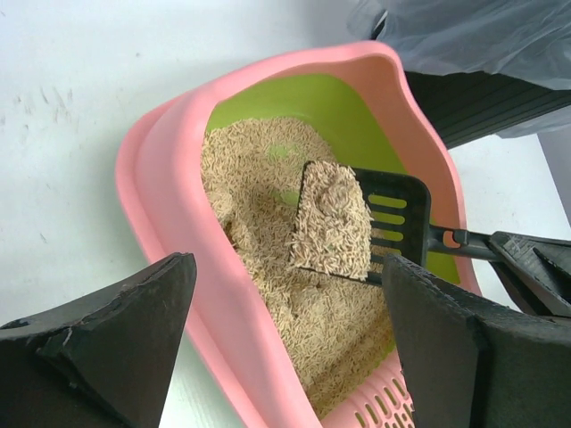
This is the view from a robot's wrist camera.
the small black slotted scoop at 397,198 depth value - 30.9cm
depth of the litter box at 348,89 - 35.5cm
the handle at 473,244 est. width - 2.2cm
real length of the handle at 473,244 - 5.2cm
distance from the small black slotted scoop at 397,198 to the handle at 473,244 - 7.4cm
